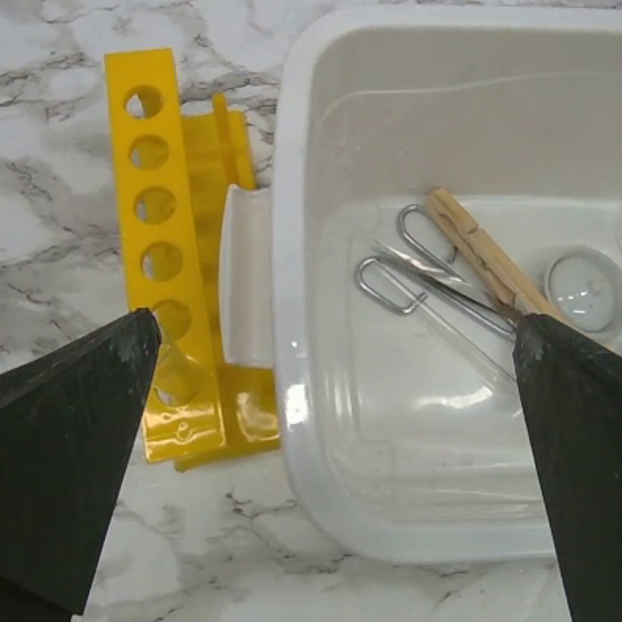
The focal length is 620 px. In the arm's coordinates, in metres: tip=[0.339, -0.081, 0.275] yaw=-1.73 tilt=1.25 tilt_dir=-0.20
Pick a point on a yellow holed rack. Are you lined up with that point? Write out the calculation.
Yellow holed rack: pixel (157, 263)
Where the gripper would land if lowered vertically: (319, 384)
Offset right in the image ≈ -0.082 m
Offset up in the image ≈ 0.076 m
Image right, in the arm's axes = (cos(yaw), sin(yaw)) = (cos(-1.73), sin(-1.73)) = (-0.159, -0.987)
Image up, in the arm's axes = (-sin(yaw), cos(yaw)) = (0.987, -0.159)
Move = offset right × image right + offset up × image up = -0.082 × (-0.159, -0.987) + 0.076 × (0.987, -0.159) = (0.088, 0.069) m
Goal = tip + move = (0.339, -0.081) + (0.088, 0.069) = (0.427, -0.012) m
Distance to move = √(0.088² + 0.069²) = 0.112 m
Lined up (within 0.02 m)? 0.112 ≥ 0.02, so no
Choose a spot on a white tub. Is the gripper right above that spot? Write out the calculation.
White tub: pixel (299, 104)
Where the gripper would land if lowered vertically: (319, 384)
Offset right in the image ≈ -0.012 m
Offset up in the image ≈ 0.115 m
Image right, in the arm's axes = (cos(yaw), sin(yaw)) = (cos(-1.73), sin(-1.73)) = (-0.159, -0.987)
Image up, in the arm's axes = (-sin(yaw), cos(yaw)) = (0.987, -0.159)
Move = offset right × image right + offset up × image up = -0.012 × (-0.159, -0.987) + 0.115 × (0.987, -0.159) = (0.115, -0.006) m
Goal = tip + move = (0.339, -0.081) + (0.115, -0.006) = (0.454, -0.087) m
Distance to move = √(0.115² + (-0.006)²) = 0.115 m
Lined up (within 0.02 m)? 0.115 ≥ 0.02, so no
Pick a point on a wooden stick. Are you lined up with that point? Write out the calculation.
Wooden stick: pixel (486, 263)
Where the gripper would land if lowered vertically: (319, 384)
Offset right in the image ≈ 0.116 m
Offset up in the image ≈ 0.107 m
Image right, in the arm's axes = (cos(yaw), sin(yaw)) = (cos(-1.73), sin(-1.73)) = (-0.159, -0.987)
Image up, in the arm's axes = (-sin(yaw), cos(yaw)) = (0.987, -0.159)
Move = offset right × image right + offset up × image up = 0.116 × (-0.159, -0.987) + 0.107 × (0.987, -0.159) = (0.087, -0.132) m
Goal = tip + move = (0.339, -0.081) + (0.087, -0.132) = (0.426, -0.213) m
Distance to move = √(0.087² + (-0.132)²) = 0.158 m
Lined up (within 0.02 m)? 0.158 ≥ 0.02, so no
